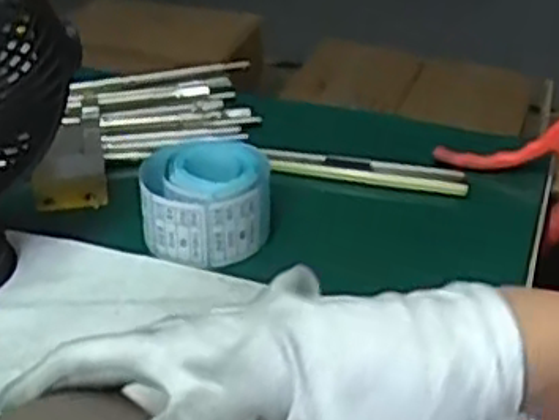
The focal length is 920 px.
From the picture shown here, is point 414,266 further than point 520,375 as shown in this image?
Yes

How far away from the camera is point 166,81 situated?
64.3 centimetres

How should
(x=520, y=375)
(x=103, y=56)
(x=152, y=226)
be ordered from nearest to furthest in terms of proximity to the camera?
1. (x=520, y=375)
2. (x=152, y=226)
3. (x=103, y=56)

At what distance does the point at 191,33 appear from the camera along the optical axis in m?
1.33

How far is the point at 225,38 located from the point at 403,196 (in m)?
0.83

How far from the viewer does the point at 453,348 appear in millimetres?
279

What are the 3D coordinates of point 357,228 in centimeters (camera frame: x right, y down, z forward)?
(4.6, 1.1, 55.3)

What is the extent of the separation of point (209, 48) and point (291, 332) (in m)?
1.09

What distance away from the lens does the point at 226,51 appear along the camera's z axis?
1329mm

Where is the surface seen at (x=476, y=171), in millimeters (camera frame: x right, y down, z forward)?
(116, -23, 550)

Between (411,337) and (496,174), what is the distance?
0.28 meters

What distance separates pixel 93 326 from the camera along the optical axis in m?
0.42

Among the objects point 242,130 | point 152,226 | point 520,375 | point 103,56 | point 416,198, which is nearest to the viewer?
point 520,375

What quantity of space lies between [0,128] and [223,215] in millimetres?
117

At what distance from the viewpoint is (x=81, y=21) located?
132.6 centimetres

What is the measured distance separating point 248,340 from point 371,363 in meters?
0.04

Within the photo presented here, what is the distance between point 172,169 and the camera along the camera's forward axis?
474 mm

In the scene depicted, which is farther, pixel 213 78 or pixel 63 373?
pixel 213 78

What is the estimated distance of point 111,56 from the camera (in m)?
1.37

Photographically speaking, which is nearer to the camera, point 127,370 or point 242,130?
point 127,370

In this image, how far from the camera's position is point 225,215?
1.511 feet

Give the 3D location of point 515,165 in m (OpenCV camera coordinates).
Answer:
(0.136, -0.026, 0.540)

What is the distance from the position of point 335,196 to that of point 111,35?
2.934 ft
